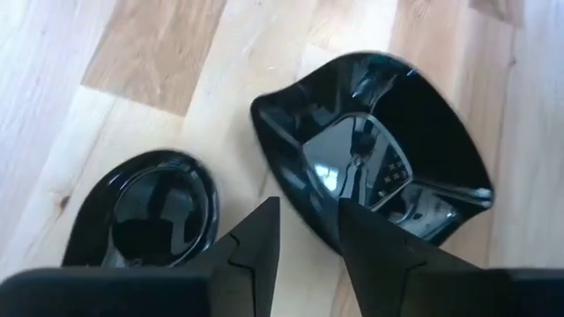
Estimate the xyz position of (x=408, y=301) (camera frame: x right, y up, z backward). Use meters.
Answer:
(0.026, -0.030, -0.059)

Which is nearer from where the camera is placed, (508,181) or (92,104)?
(92,104)

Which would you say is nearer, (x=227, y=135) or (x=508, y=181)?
(x=227, y=135)

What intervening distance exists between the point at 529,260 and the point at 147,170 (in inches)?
7.63

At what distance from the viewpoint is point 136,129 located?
4.92 inches

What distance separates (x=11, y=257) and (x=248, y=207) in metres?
0.09

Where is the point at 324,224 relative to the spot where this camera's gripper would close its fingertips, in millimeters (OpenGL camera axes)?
(4, -5, 4)

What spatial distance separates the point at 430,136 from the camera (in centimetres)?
11.2

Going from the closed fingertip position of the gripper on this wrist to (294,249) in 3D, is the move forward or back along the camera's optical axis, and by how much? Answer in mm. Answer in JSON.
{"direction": "forward", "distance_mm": 20}

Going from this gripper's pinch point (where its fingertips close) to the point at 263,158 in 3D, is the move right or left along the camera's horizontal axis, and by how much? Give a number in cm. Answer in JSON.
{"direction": "left", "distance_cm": 2.0}

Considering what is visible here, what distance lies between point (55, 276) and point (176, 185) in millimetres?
84

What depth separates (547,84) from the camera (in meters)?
0.17

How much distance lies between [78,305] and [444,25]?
0.20 m

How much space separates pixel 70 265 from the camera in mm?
100

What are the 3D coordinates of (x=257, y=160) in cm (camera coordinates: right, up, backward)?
(-1.2, -0.1, -13.2)

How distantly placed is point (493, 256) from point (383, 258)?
0.12 metres

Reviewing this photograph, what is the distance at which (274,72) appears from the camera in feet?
0.46

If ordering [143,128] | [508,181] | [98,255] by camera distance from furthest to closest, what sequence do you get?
[508,181] > [143,128] > [98,255]

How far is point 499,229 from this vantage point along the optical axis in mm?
149

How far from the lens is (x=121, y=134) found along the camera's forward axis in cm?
12.4

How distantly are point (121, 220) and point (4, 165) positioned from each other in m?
0.05

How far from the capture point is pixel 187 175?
119 mm

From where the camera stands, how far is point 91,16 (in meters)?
0.13

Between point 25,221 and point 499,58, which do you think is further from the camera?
point 499,58

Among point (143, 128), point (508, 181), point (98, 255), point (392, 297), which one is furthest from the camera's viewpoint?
point (508, 181)

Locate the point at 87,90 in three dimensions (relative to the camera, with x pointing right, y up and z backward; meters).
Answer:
(-0.086, 0.030, -0.124)

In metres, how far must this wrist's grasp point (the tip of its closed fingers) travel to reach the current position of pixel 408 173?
0.04
